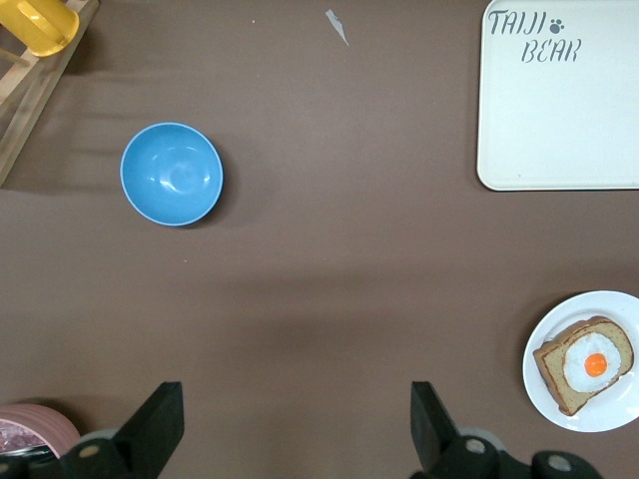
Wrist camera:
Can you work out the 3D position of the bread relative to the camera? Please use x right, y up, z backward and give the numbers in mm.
330, -160, -554
